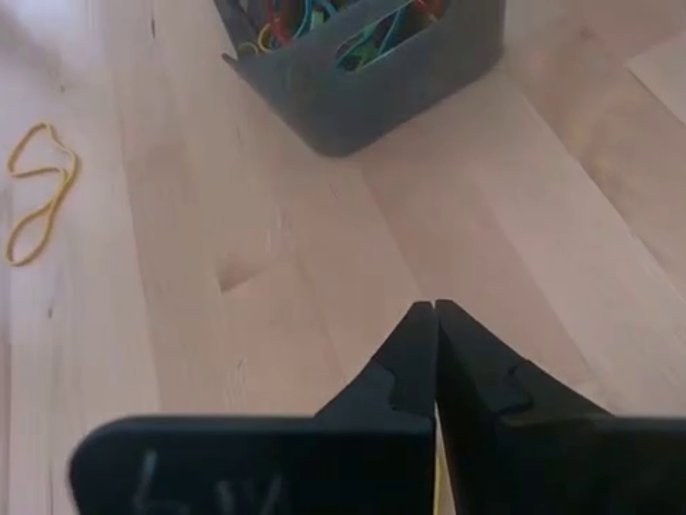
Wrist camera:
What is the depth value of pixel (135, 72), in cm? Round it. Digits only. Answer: 36
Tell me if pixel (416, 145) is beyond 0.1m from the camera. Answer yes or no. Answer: Yes.
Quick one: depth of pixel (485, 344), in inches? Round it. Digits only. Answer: 3
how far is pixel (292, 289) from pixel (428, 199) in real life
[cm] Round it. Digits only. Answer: 8
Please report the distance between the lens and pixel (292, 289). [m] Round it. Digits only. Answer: 0.24
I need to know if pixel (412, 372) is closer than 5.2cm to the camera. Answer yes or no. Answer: No.
